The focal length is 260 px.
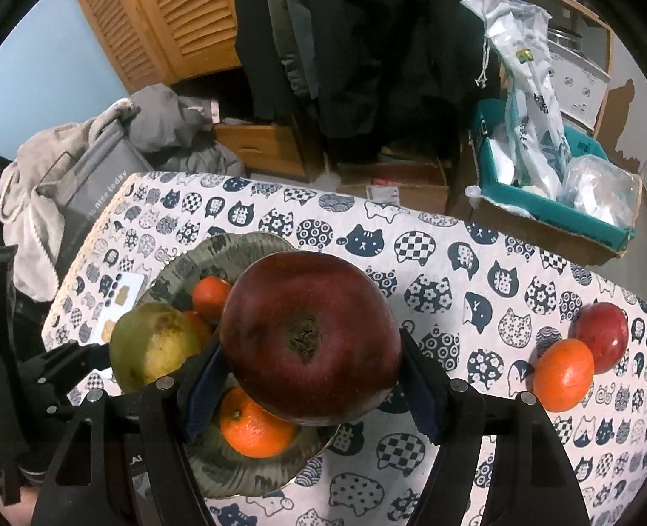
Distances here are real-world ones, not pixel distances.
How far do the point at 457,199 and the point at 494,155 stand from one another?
0.475 feet

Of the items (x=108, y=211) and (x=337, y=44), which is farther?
(x=108, y=211)

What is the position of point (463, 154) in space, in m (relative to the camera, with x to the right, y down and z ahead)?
(0.286, -0.219, 0.445)

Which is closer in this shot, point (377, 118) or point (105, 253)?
point (105, 253)

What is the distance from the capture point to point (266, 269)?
91 mm

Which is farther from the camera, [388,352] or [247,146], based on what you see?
[247,146]

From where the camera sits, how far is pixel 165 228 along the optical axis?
0.334 m

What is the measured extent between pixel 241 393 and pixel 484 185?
0.403 m

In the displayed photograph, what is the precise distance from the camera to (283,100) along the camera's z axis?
459 millimetres

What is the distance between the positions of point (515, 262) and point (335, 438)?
230mm

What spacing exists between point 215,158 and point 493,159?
30.69 inches

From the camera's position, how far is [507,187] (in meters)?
0.288

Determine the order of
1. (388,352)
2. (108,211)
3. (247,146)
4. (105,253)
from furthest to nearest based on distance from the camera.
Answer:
(247,146)
(108,211)
(105,253)
(388,352)

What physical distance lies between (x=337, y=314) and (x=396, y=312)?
0.145m

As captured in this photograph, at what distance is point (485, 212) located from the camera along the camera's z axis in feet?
1.155

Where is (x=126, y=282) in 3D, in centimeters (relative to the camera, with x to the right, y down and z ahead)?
(-28.4, 2.8, 30.3)

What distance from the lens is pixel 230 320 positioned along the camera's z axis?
0.088 metres

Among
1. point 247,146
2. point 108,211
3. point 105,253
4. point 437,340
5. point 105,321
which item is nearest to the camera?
point 437,340

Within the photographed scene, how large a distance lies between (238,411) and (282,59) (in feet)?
1.751

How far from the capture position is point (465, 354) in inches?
7.27

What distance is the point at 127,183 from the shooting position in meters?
0.407

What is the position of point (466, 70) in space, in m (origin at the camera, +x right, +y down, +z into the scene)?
(0.240, -0.318, 0.298)

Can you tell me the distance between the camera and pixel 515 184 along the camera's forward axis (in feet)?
1.125
